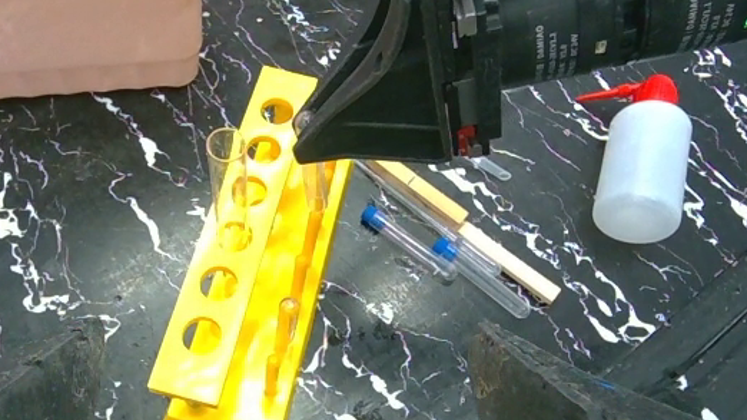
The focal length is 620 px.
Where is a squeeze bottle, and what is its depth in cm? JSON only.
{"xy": [640, 174], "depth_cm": 45.1}
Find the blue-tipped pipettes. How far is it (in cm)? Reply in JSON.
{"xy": [444, 247], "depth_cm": 46.2}
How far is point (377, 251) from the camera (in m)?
0.469
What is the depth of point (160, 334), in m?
0.430
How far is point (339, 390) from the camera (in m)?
0.421
